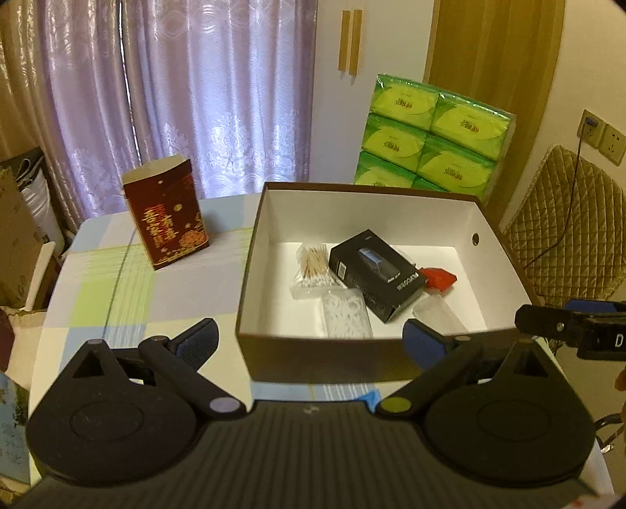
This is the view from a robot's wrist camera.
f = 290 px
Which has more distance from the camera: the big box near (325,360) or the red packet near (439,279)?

the red packet

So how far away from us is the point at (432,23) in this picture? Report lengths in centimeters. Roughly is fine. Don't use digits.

forty-two centimetres

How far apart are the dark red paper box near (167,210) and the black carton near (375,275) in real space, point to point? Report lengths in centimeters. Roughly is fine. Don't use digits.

thirty centimetres

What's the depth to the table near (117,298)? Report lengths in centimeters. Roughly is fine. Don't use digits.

thirty-eight centimetres

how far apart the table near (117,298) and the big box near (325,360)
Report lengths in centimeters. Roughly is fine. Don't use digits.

thirty-four centimetres

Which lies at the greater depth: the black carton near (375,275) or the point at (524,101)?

the point at (524,101)

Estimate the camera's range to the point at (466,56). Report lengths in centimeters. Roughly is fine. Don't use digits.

forty-seven centimetres

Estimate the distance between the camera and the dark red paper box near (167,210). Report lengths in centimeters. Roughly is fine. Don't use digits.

thirty-seven centimetres

